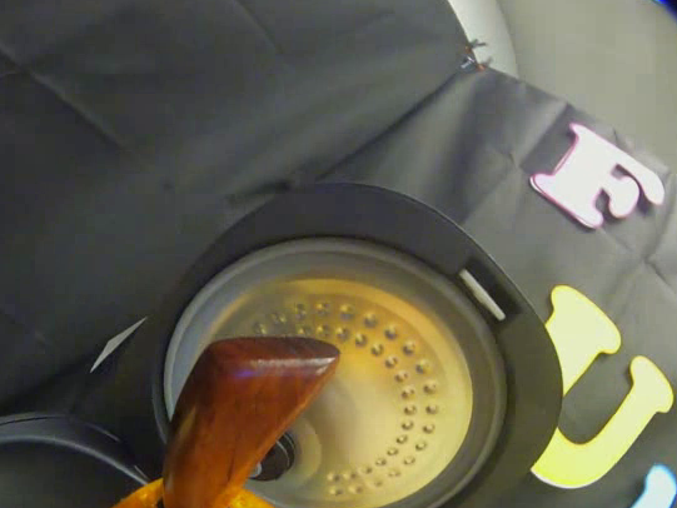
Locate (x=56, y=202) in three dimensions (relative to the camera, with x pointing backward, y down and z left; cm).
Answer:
(-61.1, -13.0, 50.4)

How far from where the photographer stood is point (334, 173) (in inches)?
41.58

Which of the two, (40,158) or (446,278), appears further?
(40,158)

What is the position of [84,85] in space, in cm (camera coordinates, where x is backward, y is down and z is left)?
(-59.0, -38.7, 43.1)

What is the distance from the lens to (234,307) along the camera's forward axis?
8.65 inches

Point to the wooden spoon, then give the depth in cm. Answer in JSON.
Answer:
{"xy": [233, 417], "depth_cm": 7.9}

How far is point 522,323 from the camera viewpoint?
7.07 inches

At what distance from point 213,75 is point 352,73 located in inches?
16.45

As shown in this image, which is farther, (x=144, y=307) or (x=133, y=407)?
(x=144, y=307)

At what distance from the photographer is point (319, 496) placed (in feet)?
0.714

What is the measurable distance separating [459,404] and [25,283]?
0.756 metres

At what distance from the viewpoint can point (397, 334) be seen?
0.209 meters

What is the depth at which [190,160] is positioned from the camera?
0.857 metres

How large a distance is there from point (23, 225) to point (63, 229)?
0.084m

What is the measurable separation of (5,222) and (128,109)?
0.352 m

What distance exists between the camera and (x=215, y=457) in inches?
3.14

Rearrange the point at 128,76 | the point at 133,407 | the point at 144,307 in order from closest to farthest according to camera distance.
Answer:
the point at 133,407
the point at 128,76
the point at 144,307

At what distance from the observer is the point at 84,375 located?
0.739 meters
